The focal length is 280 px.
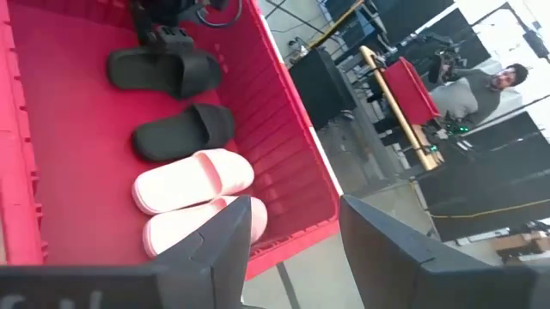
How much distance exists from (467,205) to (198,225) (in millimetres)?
4082

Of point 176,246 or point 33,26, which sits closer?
point 176,246

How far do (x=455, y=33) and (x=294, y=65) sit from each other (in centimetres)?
230.6

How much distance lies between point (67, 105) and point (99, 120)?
0.049 metres

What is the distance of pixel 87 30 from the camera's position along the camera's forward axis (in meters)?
0.522

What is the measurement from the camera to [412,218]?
3.330 meters

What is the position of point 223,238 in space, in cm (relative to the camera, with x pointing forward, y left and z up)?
(6.9, 1.2, -2.0)

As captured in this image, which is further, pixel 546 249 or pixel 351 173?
pixel 546 249

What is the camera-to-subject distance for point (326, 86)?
7.240ft

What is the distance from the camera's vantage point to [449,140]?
2437 mm

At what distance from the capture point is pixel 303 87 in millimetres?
2300

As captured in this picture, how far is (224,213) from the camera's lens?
0.086 metres

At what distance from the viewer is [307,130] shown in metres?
0.510

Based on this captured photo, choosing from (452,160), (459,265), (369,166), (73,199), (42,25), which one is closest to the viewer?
(459,265)

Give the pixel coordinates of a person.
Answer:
(504, 79)

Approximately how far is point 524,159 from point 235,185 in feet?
13.163

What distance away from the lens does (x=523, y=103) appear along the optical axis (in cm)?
308.2

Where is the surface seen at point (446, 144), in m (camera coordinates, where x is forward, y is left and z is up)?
(2.448, -1.539, 0.107)
